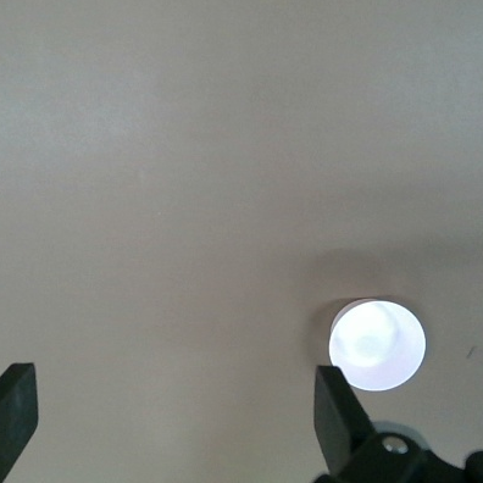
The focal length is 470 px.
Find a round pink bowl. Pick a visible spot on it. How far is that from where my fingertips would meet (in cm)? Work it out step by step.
Where the fingertips would meet: pixel (175, 393), depth ≈ 16.4 cm
Round pink bowl: pixel (376, 344), depth ≈ 62.2 cm
Ahead = object depth − fingertip depth = 62.2 − 16.4 = 45.8 cm
Right of the fingertips ≈ 23.7 cm
Down from the fingertips ≈ 10.9 cm
Total distance = √(ahead² + right² + down²) = √(45.8² + 23.7² + 10.9²) = 52.7 cm
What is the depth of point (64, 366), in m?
0.656
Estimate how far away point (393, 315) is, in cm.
60.9
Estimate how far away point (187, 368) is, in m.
0.648
